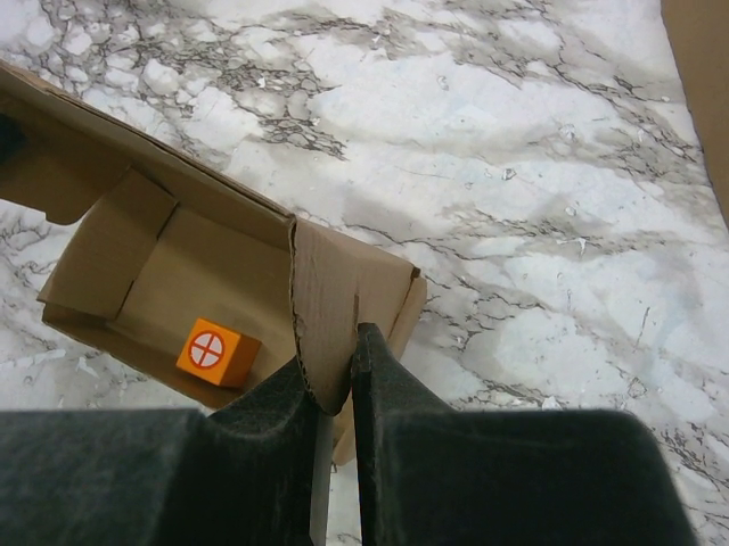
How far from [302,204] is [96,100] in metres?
0.196

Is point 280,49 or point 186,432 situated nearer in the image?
point 186,432

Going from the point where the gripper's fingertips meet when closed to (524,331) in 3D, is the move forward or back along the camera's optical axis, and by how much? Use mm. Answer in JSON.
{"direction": "forward", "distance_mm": 92}

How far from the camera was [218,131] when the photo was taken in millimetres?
313

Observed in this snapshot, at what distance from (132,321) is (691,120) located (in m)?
0.360

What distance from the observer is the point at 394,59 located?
30.6 centimetres

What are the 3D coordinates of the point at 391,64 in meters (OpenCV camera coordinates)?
(0.017, -0.144, 0.305)

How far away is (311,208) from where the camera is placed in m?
0.283

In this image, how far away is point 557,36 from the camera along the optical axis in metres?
0.290

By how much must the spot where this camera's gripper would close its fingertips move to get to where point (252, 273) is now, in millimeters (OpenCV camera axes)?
(-62, -19, 123)

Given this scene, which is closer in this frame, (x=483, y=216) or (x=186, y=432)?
(x=186, y=432)

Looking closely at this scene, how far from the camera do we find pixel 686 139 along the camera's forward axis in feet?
0.843

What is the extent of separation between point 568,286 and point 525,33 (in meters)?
0.174

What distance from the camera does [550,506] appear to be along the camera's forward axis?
0.030m

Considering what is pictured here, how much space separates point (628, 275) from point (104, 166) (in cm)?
28.2

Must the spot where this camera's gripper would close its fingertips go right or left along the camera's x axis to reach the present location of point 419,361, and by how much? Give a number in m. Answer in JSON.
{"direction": "right", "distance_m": 0.036}

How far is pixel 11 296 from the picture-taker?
30.2cm

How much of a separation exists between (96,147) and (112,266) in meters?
0.081

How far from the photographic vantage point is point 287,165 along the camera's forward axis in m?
0.295

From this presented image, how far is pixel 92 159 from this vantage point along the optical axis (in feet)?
0.724

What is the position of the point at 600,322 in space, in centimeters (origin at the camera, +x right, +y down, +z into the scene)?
(12.4, 2.5, 23.6)

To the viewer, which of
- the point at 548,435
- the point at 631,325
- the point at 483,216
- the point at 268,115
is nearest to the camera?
the point at 548,435

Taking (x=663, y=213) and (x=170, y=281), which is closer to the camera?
(x=663, y=213)

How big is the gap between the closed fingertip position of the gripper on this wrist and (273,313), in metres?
0.126

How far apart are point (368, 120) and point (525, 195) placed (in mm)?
112

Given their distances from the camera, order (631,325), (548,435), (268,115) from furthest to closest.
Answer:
(268,115)
(631,325)
(548,435)

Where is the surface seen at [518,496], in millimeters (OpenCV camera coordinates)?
(10, 15, 30)
